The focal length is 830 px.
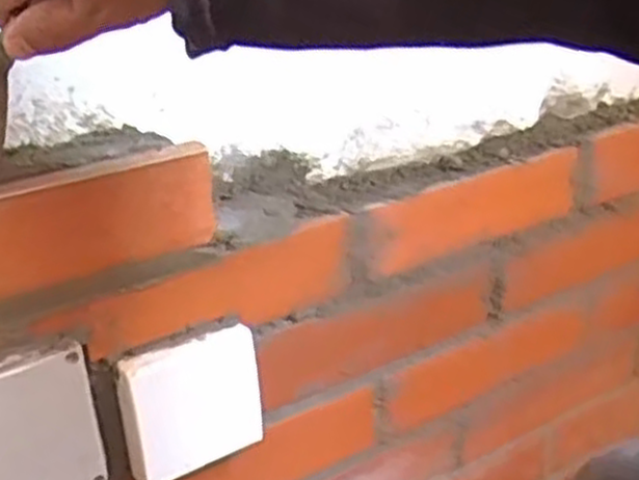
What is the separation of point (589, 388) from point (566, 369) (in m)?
0.06

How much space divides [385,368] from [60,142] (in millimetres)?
298

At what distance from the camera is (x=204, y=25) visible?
13.53 inches

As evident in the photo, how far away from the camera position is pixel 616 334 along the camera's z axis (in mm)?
814

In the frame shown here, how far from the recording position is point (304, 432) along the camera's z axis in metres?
0.61

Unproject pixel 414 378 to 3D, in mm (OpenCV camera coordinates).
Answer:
(75, 110, 660)

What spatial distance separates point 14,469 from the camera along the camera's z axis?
0.47m

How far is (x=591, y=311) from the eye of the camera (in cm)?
76.5

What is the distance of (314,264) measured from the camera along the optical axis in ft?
1.86

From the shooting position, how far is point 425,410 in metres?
0.68

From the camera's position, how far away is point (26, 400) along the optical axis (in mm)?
466

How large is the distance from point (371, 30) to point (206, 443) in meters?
0.30

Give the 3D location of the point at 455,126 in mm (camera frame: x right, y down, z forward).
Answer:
(107, -89, 659)

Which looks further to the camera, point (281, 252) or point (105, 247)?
point (281, 252)

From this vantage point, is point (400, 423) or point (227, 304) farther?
point (400, 423)

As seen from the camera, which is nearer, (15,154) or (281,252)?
(15,154)

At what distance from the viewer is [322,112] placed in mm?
577

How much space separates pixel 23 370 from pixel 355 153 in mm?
277

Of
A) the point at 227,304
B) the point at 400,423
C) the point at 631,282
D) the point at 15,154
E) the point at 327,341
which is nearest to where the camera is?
the point at 15,154

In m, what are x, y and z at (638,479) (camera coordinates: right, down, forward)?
(0.136, 0.102, 0.357)

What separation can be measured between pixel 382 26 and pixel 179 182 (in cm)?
18.7

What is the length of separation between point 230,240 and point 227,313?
0.05 m

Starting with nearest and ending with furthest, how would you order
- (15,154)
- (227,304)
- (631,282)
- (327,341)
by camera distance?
(15,154) < (227,304) < (327,341) < (631,282)
